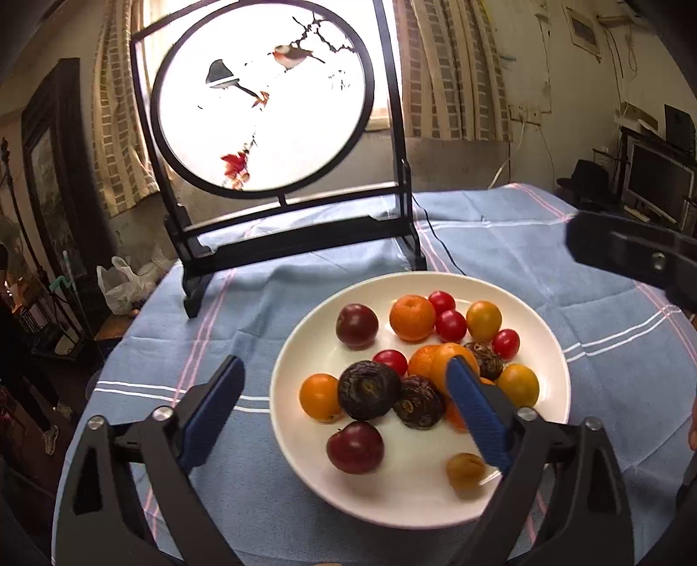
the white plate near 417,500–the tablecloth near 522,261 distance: 355 mm
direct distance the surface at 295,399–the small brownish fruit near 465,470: 145 mm
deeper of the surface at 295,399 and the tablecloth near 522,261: The tablecloth near 522,261
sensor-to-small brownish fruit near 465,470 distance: 131 mm
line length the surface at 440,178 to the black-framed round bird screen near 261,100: 912 mm
